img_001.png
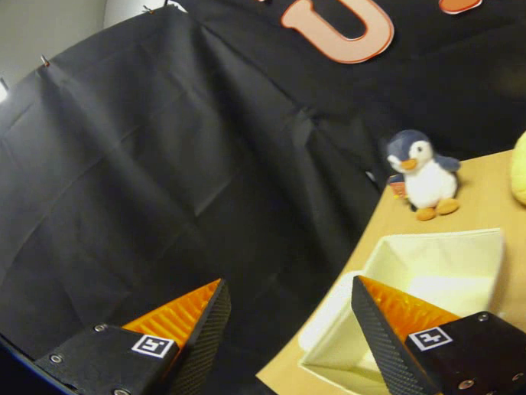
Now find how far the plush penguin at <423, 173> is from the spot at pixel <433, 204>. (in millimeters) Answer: roughly 84 millimetres
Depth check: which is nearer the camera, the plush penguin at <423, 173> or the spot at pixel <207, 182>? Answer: The plush penguin at <423, 173> is closest.
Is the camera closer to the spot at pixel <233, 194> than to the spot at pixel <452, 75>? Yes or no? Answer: no
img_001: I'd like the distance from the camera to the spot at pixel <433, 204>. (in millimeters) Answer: 476 millimetres or so.
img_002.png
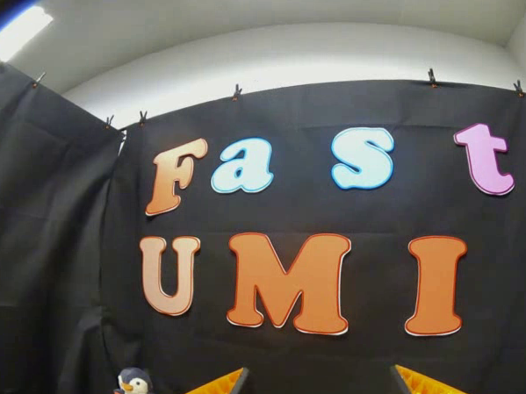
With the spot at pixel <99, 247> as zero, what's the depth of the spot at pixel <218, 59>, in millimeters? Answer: It's 282 millimetres deeper.
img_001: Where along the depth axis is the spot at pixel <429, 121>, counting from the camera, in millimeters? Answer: Somewhere near 614 millimetres.
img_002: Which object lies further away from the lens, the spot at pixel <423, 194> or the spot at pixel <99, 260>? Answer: the spot at pixel <99, 260>
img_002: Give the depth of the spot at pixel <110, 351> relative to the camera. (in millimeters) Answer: That's 998 millimetres.
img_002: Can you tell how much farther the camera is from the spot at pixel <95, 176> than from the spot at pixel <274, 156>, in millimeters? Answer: Just about 346 millimetres.
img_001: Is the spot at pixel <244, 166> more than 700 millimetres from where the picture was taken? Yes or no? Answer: yes
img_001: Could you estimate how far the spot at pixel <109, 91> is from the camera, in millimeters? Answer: Roughly 756 millimetres.
